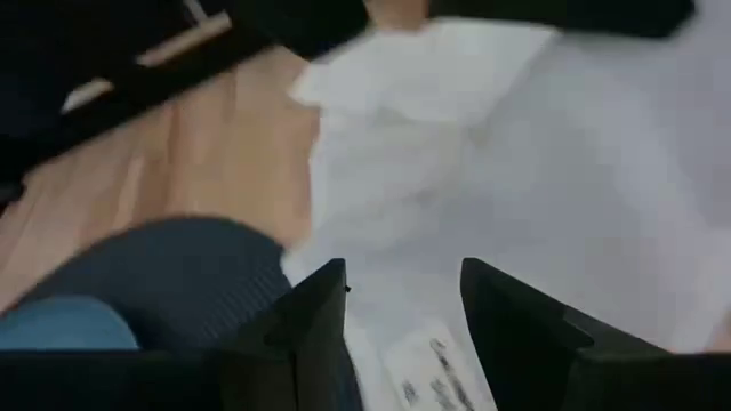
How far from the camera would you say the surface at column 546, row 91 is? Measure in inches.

10.0 inches

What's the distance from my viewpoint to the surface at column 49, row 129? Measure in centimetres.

49.7 centimetres

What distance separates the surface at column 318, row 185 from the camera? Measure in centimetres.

27.6 centimetres

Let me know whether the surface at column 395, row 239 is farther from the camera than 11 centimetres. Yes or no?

Yes

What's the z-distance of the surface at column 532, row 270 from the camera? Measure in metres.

0.186 metres

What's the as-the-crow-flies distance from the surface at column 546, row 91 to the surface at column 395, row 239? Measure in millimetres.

148 millimetres

